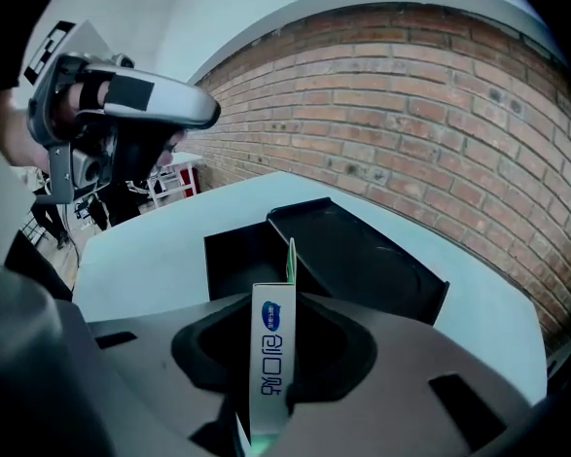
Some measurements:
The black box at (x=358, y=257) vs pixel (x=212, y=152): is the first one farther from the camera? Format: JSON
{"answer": false}
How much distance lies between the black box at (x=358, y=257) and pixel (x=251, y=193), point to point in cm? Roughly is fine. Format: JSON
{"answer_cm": 39}
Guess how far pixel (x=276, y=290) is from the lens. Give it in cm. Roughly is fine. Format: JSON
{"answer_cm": 8}
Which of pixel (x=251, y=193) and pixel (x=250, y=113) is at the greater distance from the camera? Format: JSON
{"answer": "pixel (x=250, y=113)"}
